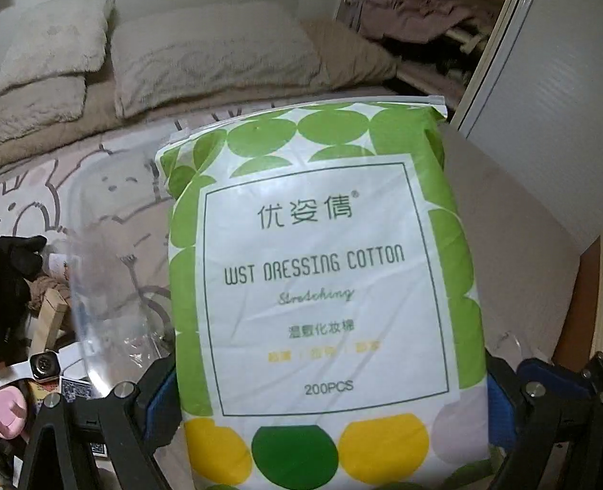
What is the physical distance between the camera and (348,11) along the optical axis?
1.063 metres

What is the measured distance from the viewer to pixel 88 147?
554 millimetres

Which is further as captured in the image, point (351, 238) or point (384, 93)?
point (384, 93)

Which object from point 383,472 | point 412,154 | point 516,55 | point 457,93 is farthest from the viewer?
point 457,93

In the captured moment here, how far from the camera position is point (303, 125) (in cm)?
9.8

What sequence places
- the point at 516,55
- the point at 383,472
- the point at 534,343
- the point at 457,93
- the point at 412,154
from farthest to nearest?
the point at 457,93
the point at 516,55
the point at 534,343
the point at 412,154
the point at 383,472

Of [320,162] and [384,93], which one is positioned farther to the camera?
[384,93]

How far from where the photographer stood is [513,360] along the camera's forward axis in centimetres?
35.0

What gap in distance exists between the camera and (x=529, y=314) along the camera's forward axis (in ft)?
1.389

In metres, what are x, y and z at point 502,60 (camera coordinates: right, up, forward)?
(0.639, 0.610, 0.650)

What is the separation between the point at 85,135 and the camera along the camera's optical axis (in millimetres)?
575

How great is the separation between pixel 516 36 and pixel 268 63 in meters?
0.819

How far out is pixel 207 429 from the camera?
0.071m

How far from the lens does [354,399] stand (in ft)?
0.224

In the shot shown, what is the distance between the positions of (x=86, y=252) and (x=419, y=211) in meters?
0.466

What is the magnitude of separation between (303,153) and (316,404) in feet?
0.248

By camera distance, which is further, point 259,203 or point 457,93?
point 457,93

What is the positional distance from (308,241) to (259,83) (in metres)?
0.868

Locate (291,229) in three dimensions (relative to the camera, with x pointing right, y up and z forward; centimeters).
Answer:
(-0.3, 0.5, 8.5)

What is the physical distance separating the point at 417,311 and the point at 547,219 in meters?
0.944

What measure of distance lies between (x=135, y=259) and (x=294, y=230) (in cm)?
41.2

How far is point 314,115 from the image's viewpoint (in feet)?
0.325

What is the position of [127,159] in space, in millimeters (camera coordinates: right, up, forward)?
(-387, 187, 548)
